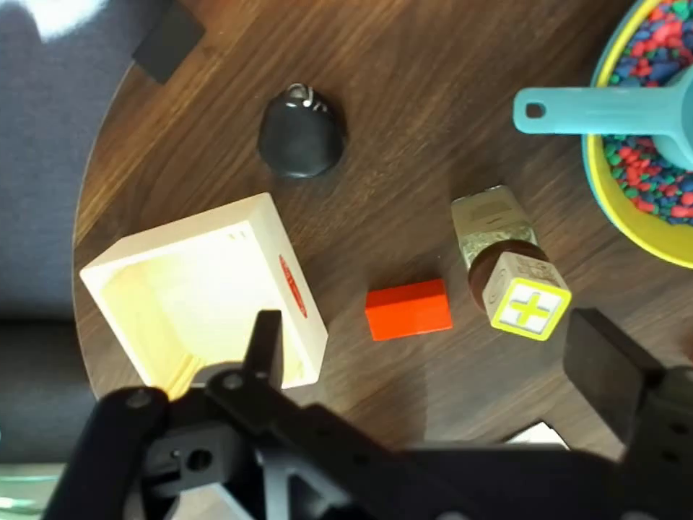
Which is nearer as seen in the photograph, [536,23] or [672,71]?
[672,71]

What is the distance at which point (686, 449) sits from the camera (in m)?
0.09

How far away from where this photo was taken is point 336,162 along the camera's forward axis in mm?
345

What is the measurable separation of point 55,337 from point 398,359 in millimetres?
1073

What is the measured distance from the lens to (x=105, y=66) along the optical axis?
997 millimetres

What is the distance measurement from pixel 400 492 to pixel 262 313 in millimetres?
83

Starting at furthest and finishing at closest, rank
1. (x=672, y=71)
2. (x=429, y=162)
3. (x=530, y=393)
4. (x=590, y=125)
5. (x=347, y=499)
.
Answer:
(x=530, y=393), (x=429, y=162), (x=672, y=71), (x=590, y=125), (x=347, y=499)

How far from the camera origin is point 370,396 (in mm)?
469

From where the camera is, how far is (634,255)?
389 mm

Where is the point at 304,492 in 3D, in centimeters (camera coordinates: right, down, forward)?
(-0.8, 4.3, 9.8)

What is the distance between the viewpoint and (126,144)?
0.39m

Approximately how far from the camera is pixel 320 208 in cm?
39.6

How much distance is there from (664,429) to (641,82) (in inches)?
10.24

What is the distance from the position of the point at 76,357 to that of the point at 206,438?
4.053 feet

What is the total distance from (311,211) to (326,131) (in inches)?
3.33

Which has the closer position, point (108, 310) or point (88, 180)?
point (108, 310)

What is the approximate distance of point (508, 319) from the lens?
262mm

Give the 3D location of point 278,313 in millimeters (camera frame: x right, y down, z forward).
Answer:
(-19, 15, 149)

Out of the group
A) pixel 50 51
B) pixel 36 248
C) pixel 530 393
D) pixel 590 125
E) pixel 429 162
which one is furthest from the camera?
pixel 36 248

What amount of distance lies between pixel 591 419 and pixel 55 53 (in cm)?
107.0

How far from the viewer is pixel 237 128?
376 millimetres

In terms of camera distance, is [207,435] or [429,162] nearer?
[207,435]

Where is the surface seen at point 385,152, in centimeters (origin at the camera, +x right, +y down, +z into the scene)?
(2.7, -7.5, 37.4)
